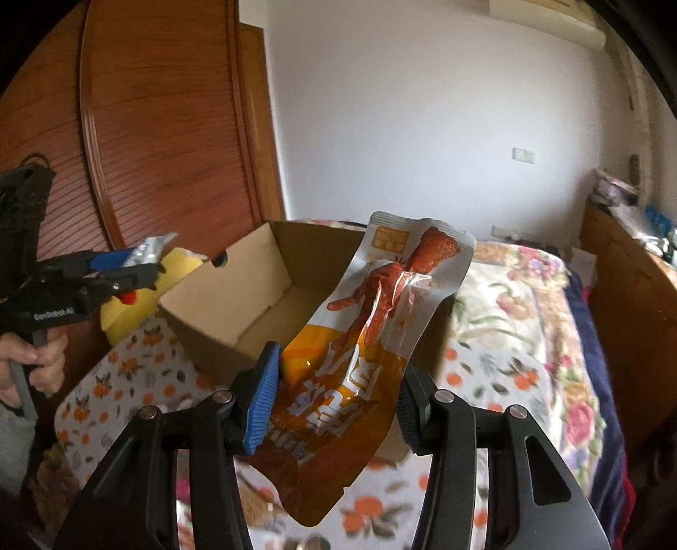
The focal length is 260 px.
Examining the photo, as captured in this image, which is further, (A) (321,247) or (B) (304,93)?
(B) (304,93)

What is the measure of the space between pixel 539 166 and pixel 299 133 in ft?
6.18

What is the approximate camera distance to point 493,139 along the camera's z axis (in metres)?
1.32

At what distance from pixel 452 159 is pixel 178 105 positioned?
166.9cm

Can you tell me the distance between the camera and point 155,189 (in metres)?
0.71

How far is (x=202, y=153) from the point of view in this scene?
85.2cm

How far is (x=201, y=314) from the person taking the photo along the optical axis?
316 millimetres

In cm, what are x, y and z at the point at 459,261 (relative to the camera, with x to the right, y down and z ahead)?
(6.2, -0.9, 11.7)

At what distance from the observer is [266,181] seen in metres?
2.00

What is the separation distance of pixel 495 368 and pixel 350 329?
11.24 inches

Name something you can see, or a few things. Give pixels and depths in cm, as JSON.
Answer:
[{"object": "shared cardboard box", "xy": [237, 305], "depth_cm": 37.1}]

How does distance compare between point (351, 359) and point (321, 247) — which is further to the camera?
point (321, 247)

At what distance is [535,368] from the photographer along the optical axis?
10.36 inches

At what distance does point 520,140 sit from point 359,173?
126.7 cm

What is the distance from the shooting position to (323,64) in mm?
1487

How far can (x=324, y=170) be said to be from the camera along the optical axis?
2.02 m

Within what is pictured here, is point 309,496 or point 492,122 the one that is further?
point 492,122

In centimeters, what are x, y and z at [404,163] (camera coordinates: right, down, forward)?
(52.7, -85.2, 171.8)
